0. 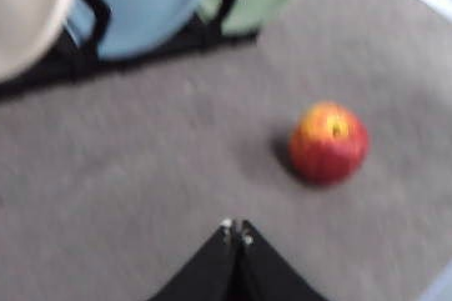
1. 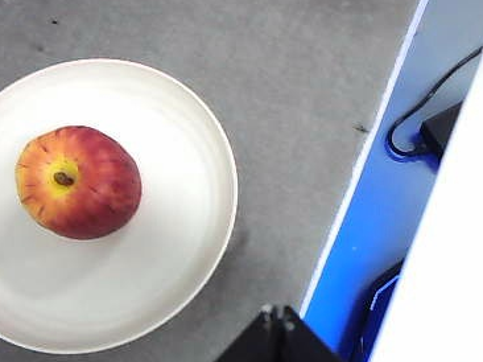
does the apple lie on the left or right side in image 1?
left
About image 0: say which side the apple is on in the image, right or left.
right
